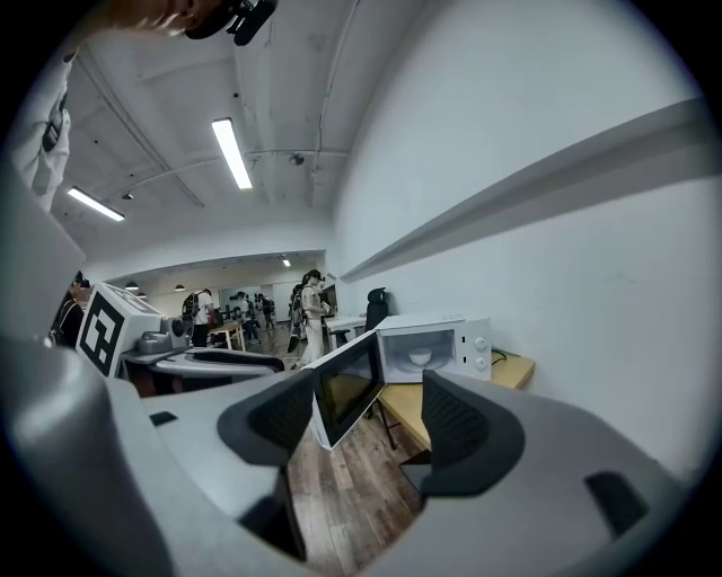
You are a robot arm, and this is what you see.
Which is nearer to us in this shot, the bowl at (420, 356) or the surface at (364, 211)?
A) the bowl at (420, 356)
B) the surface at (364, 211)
A
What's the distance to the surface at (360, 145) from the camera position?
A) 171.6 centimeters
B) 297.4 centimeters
A
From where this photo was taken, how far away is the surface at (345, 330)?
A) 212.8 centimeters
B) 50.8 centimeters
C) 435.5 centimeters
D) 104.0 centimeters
A
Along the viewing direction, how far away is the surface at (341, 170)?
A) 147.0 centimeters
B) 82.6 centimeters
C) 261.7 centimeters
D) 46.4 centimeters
C
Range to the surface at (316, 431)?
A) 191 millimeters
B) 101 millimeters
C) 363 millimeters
C
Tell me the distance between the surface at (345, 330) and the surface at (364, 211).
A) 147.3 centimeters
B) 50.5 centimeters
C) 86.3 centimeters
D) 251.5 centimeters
A
